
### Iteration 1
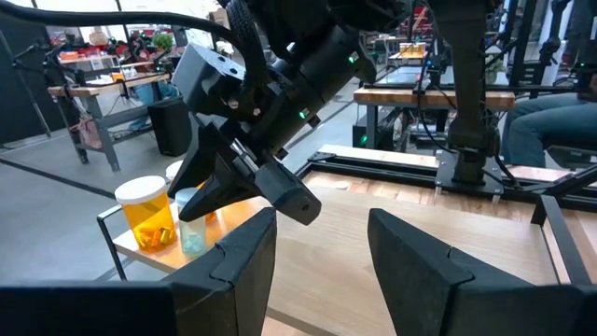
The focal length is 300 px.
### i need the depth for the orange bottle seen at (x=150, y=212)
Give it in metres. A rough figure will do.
about 0.29 meters

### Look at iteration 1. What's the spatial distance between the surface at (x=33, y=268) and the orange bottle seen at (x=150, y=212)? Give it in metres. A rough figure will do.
about 2.08 meters

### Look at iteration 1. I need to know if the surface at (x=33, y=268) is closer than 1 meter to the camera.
no


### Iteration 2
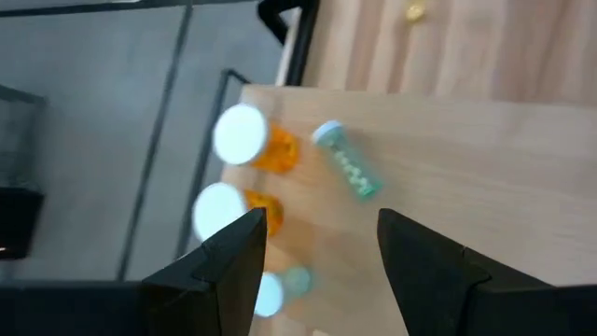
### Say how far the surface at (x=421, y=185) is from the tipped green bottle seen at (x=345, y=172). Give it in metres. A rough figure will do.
about 0.06 meters

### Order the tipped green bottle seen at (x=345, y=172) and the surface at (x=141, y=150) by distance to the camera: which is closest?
the tipped green bottle seen at (x=345, y=172)

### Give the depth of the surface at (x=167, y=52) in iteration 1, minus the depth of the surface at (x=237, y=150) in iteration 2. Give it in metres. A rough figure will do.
3.15 meters


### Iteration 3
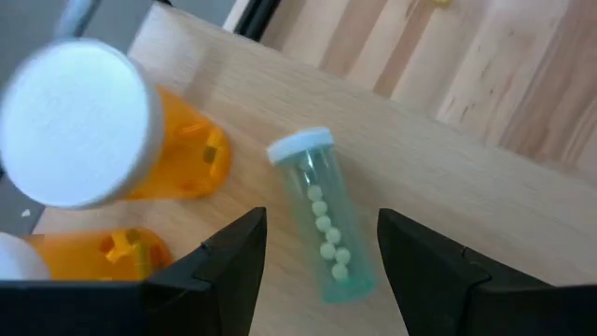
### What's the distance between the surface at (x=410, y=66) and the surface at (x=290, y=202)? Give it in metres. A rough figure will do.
about 0.21 meters

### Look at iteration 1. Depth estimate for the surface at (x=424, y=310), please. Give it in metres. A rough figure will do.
about 0.07 meters

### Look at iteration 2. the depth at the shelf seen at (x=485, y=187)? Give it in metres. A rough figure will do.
about 0.20 meters


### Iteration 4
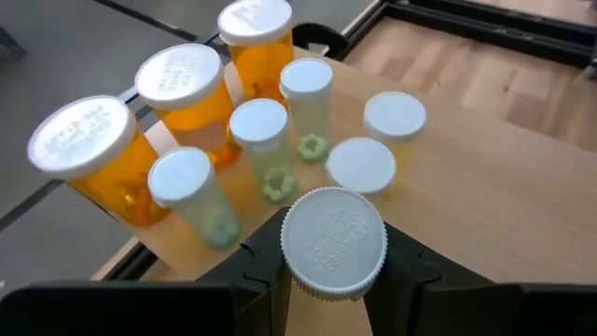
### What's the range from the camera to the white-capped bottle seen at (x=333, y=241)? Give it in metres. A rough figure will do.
about 0.07 meters

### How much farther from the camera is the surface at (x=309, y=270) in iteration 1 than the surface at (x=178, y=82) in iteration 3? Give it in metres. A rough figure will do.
0.12 meters

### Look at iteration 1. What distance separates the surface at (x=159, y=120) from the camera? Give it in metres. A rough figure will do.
about 3.07 meters

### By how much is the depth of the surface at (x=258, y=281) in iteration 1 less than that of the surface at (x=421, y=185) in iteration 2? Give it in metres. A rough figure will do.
0.14 meters

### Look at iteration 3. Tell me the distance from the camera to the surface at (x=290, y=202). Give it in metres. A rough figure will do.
about 0.13 meters

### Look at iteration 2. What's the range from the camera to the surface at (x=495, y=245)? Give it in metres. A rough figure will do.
about 0.20 meters

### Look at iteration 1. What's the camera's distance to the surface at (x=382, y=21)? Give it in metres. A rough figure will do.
about 0.21 meters

